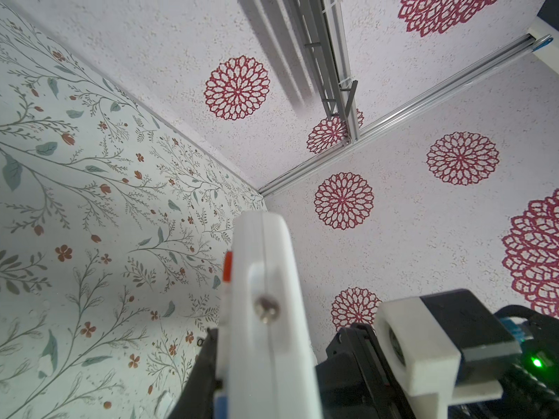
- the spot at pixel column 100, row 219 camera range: 275 mm.
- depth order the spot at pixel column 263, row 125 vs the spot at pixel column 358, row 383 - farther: The spot at pixel column 263, row 125.
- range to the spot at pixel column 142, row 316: 276 mm.
